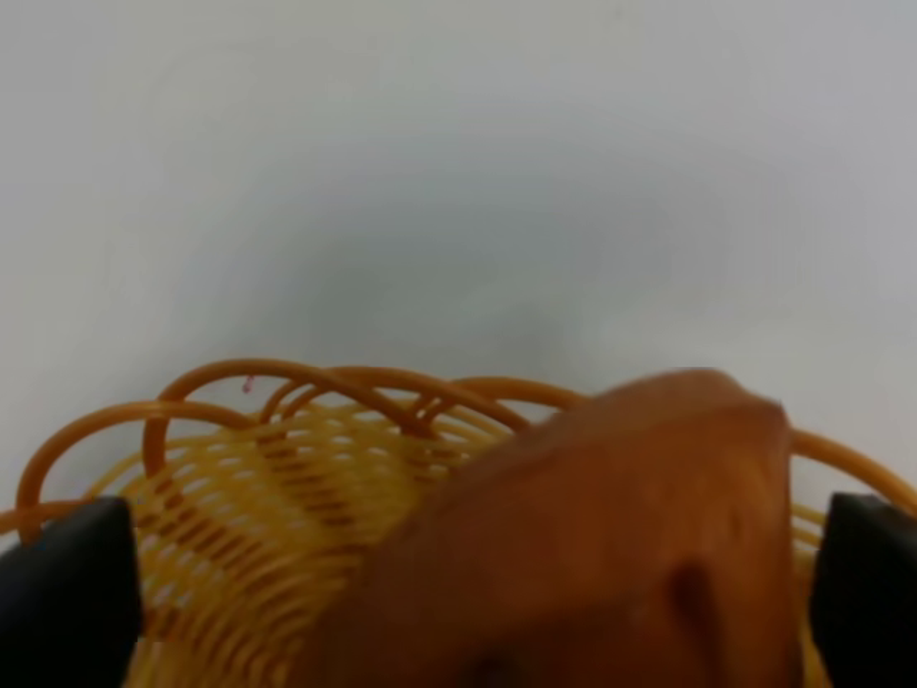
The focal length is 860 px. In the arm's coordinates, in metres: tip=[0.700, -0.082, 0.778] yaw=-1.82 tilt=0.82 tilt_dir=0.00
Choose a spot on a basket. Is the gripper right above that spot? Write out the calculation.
Basket: pixel (262, 512)
Spot straight below the gripper: (554, 612)
Error right in the picture ≈ -0.053 m
Error up in the picture ≈ 0.019 m
Picture right, in the arm's axes = (cos(yaw), sin(yaw)) = (cos(-1.82), sin(-1.82)) = (-0.247, -0.969)
Picture up, in the arm's axes = (-sin(yaw), cos(yaw)) = (0.969, -0.247)
Move = error right × picture right + error up × picture up = -0.053 × (-0.247, -0.969) + 0.019 × (0.969, -0.247) = (0.032, 0.047) m
Target = tip + move = (0.700, -0.082) + (0.032, 0.047) = (0.732, -0.035) m
Length of the move = √(0.032² + 0.047²) = 0.057 m
Lined up (within 0.02 m)? 0.057 ≥ 0.02, so no
